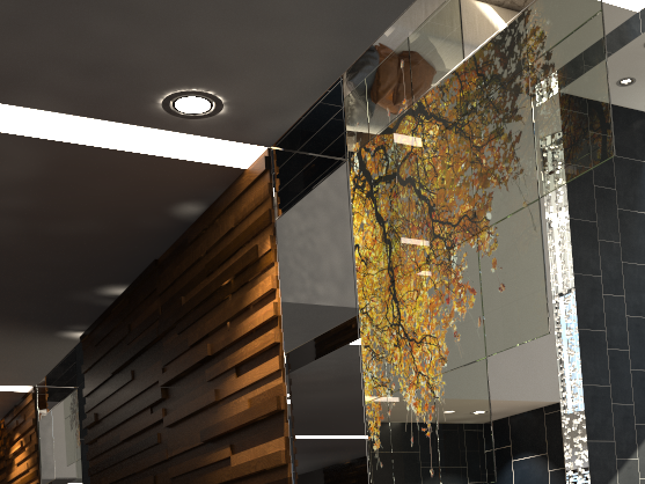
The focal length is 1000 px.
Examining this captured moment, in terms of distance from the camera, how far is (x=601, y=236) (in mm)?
10355

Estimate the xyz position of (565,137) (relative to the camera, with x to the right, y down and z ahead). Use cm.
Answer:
(97, -41, 419)

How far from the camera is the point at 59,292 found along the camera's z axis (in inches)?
206

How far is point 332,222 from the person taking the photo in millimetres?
3753

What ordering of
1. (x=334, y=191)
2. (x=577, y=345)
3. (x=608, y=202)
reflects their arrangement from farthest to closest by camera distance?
(x=608, y=202) > (x=577, y=345) > (x=334, y=191)

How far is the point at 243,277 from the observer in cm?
383

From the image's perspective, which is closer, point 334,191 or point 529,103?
point 334,191

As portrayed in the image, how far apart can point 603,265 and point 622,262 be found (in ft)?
0.87

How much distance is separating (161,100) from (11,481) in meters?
5.72

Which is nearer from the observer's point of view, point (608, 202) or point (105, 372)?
point (105, 372)

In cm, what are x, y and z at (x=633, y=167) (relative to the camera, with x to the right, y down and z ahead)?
(326, -77, 1084)

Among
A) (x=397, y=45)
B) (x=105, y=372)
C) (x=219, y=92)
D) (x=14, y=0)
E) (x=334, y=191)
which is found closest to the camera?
(x=14, y=0)

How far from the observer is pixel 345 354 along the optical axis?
11.8 feet

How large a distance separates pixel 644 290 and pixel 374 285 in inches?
228

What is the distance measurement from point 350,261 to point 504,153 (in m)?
1.16

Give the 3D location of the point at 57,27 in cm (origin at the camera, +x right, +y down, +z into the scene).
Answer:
(-70, -54, 296)

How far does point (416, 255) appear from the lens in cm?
514

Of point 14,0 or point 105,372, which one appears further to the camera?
point 105,372

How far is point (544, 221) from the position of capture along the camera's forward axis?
10063mm

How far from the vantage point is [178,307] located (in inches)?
176

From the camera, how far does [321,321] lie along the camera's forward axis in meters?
3.60

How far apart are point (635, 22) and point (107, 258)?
631cm

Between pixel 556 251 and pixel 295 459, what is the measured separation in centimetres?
708
